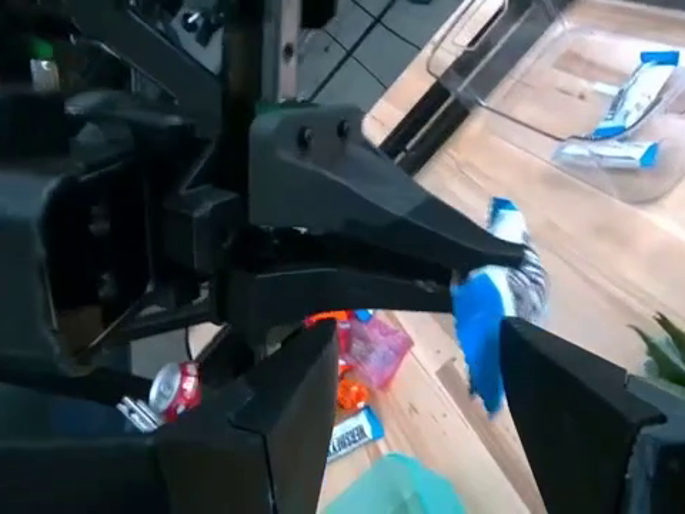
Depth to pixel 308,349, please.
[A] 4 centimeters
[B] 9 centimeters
[B] 9 centimeters
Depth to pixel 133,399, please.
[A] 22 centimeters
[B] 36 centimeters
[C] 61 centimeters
[C] 61 centimeters
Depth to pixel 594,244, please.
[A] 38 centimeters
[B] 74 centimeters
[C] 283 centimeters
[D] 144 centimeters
[A] 38 centimeters
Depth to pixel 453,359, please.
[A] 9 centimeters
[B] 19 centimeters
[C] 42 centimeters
[C] 42 centimeters
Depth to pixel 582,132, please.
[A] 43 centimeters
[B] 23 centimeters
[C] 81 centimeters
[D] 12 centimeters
[A] 43 centimeters
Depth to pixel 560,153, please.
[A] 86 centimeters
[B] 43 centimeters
[B] 43 centimeters
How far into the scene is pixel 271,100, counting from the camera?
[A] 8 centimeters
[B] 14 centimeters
[B] 14 centimeters
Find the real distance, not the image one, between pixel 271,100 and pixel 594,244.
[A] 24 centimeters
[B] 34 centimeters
[B] 34 centimeters
